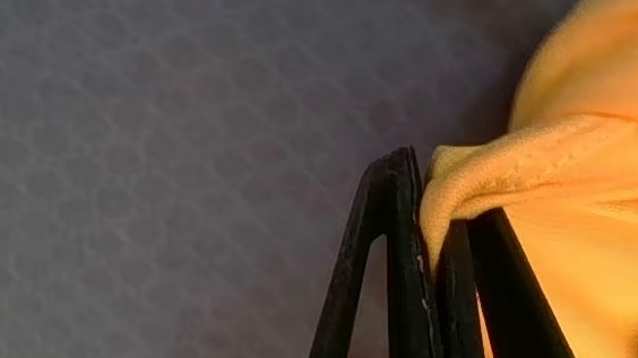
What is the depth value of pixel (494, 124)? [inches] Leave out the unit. 6.0
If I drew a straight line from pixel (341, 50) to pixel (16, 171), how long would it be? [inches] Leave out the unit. 2.6
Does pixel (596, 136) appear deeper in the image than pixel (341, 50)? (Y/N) N.
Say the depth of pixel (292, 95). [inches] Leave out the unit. 5.7
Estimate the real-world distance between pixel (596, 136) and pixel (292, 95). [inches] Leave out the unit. 2.3
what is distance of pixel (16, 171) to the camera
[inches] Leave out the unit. 5.7
